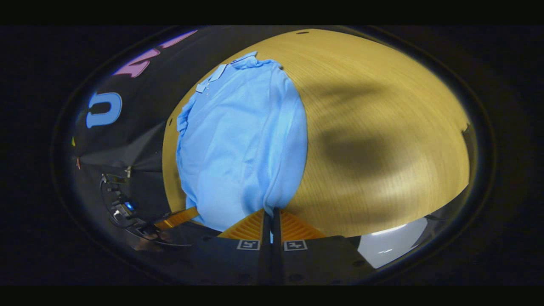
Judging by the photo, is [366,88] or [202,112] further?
[202,112]

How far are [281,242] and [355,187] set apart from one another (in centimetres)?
9.8

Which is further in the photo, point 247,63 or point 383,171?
point 247,63

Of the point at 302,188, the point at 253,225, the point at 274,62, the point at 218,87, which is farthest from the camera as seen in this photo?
the point at 218,87

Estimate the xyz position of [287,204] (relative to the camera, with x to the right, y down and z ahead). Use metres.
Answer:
(0.018, 0.068, 0.159)

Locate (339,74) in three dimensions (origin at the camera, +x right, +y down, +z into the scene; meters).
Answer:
(0.096, -0.135, 0.145)

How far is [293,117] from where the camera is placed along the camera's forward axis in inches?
6.57

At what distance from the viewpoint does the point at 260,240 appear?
75mm

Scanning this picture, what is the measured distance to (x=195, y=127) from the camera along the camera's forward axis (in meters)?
0.337

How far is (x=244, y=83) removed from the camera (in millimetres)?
248

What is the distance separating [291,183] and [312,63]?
0.720 feet

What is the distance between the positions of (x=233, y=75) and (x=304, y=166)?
1.030 feet

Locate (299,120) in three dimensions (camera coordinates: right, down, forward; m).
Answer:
(0.034, -0.051, 0.164)

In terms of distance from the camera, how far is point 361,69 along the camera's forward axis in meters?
0.124

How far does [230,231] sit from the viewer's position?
8.8 centimetres

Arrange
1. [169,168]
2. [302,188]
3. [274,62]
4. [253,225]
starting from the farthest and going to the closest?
[169,168], [274,62], [302,188], [253,225]

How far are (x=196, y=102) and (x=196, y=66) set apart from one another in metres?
0.368

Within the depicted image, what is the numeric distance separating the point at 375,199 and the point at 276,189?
4.53 inches

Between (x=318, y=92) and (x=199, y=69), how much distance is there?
71.8 cm

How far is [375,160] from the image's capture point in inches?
4.46

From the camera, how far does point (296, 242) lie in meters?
0.070

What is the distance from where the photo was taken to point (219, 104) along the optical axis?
272mm

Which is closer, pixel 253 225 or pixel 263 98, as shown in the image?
pixel 253 225
